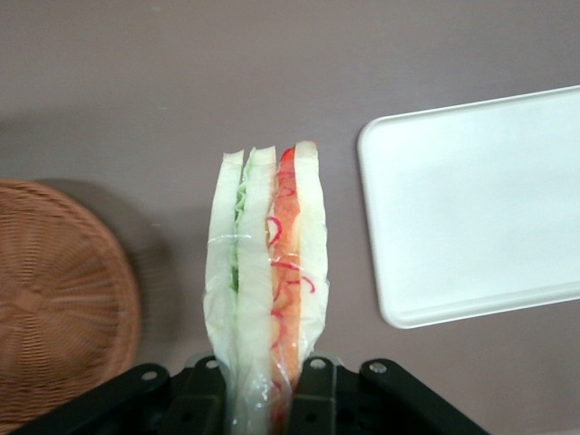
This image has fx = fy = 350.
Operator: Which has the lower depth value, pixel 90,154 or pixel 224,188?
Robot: Pixel 224,188
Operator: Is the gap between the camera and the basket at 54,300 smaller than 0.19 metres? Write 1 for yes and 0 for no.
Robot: 0
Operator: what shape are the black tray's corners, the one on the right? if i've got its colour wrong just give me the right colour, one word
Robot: White
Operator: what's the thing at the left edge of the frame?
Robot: It's a round woven wicker basket.
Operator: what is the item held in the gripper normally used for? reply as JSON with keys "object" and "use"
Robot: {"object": "sandwich", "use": "eating"}
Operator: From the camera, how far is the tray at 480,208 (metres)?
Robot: 0.439 metres
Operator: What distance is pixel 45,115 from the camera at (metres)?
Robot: 0.417 metres
